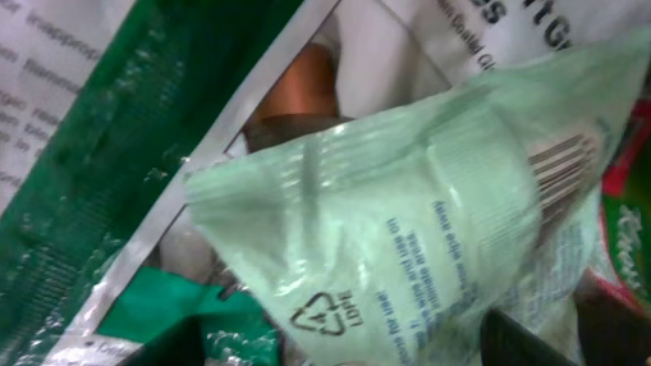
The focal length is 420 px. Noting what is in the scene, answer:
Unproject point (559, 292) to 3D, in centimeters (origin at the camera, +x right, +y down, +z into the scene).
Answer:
(5.3, 2.5, 9.0)

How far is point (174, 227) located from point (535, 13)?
0.254 ft

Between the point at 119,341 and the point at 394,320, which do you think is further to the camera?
the point at 119,341

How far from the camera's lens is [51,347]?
89mm

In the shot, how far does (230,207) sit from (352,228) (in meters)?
0.02

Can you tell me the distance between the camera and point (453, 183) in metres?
0.07

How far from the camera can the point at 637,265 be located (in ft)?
0.25

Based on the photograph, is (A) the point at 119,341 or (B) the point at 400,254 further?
(A) the point at 119,341

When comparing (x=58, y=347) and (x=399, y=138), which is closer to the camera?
(x=399, y=138)

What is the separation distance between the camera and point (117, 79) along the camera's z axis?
70mm

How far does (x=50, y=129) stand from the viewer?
0.07 metres

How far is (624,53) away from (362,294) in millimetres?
63

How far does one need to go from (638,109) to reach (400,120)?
0.161 feet

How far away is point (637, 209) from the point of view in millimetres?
73

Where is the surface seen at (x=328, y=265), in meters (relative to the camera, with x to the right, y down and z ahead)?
(0.000, 0.013, 0.065)

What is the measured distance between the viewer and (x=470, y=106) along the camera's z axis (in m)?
0.07

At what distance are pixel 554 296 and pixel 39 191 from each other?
0.345 ft

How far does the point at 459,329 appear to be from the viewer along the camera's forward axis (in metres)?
0.08

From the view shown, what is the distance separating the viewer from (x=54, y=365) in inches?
3.54

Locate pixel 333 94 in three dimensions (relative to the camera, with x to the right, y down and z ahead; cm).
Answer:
(0.1, -1.5, 7.0)

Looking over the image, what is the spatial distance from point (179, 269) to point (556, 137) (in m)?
0.08
